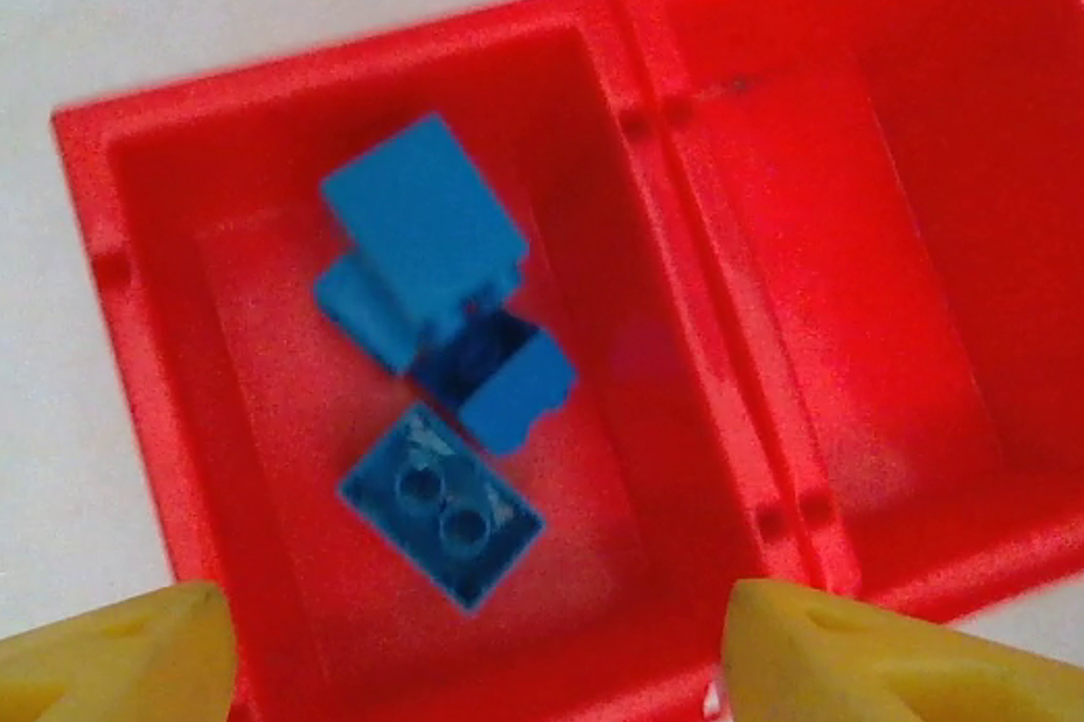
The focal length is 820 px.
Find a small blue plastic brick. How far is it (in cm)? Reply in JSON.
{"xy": [424, 488], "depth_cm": 21.4}
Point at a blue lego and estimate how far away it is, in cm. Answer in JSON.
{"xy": [437, 258], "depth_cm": 17.8}
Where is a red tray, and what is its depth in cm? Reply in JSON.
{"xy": [810, 171], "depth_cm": 25.9}
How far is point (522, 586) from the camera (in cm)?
23.3
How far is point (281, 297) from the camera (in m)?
0.235
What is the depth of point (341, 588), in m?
0.227
